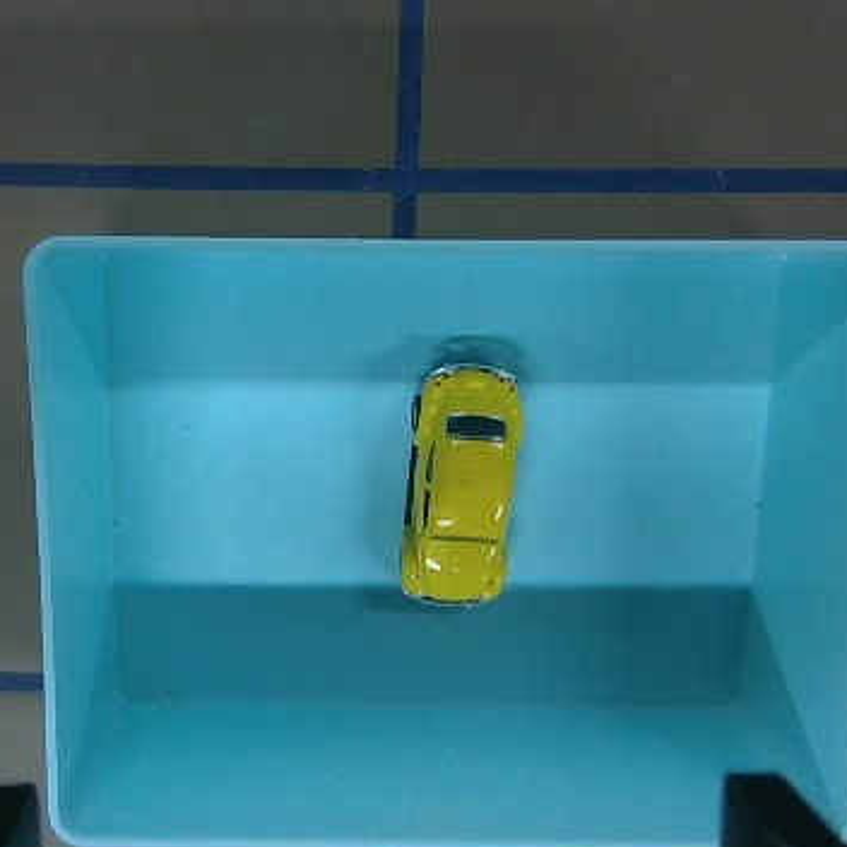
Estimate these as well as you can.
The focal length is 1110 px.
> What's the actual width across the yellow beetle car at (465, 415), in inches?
Looks like 1.8 in.
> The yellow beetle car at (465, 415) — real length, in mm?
around 110 mm
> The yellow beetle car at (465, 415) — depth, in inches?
About 18.8 in from the camera.
